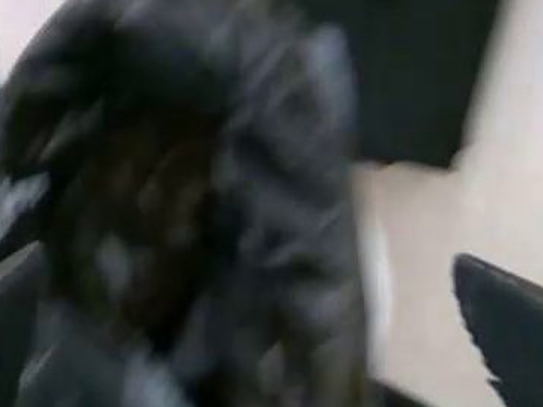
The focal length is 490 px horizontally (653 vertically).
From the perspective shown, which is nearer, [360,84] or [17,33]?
[360,84]

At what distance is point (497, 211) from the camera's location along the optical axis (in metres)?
0.516

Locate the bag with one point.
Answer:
(181, 311)

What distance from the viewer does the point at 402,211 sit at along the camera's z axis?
565 millimetres

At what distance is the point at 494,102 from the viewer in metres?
0.472

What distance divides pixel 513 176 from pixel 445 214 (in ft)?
0.231

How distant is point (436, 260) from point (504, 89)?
0.165 metres

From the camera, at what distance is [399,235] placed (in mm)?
581

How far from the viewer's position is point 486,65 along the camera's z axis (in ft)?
1.435

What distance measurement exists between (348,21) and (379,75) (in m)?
0.048

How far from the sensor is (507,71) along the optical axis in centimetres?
45.7

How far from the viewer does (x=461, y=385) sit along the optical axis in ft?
2.106

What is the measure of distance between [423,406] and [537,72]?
14.72 inches

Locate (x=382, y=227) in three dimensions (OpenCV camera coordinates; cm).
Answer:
(12.4, 2.2, 58.8)

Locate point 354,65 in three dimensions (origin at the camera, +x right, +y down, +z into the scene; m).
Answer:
(0.068, -0.089, 0.447)

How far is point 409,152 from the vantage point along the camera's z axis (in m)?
0.483
